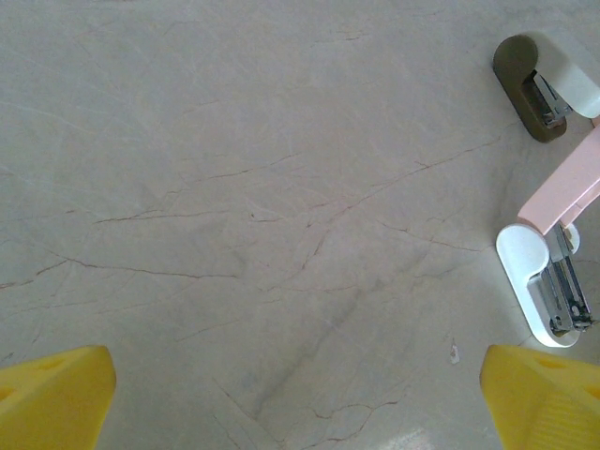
| the point at <515, 269> distance from lens | 18.4 centimeters |
| closer to camera (the point at <363, 326> vs the point at <74, 410>) | the point at <74, 410> |
| camera-to-point at <548, 257> distance | 17.0 centimeters |
| depth difference (the point at <533, 285> farther than the point at <366, 426>) | 3.4 centimeters |
| sensor-to-point at <421, 297> distance | 16.9 centimeters |
| 3D distance between the point at <515, 269> and the point at <366, 426> | 10.8 centimeters |
